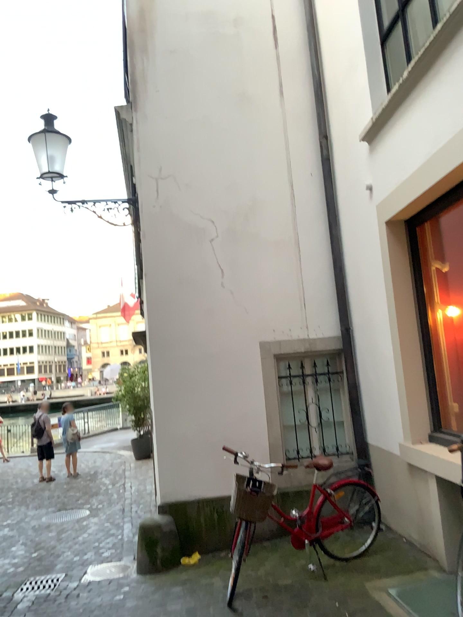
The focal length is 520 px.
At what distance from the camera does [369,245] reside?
15.9 ft

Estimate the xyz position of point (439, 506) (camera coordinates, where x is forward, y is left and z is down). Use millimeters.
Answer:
(3883, -1568, 1538)

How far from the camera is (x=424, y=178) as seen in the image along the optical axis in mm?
3705

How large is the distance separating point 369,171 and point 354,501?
9.62 feet

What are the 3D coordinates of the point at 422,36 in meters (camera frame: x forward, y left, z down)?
(4.13, -1.53, -2.13)

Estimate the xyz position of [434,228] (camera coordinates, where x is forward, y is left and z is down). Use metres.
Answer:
(4.48, -1.77, -0.63)

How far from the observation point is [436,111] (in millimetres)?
3438

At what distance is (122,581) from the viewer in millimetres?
4441

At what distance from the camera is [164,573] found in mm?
4488

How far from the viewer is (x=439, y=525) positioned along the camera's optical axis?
3.87m

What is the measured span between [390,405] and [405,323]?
78 centimetres

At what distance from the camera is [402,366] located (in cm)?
447

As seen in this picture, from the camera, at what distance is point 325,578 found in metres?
3.96

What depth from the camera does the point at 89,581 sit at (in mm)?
4496
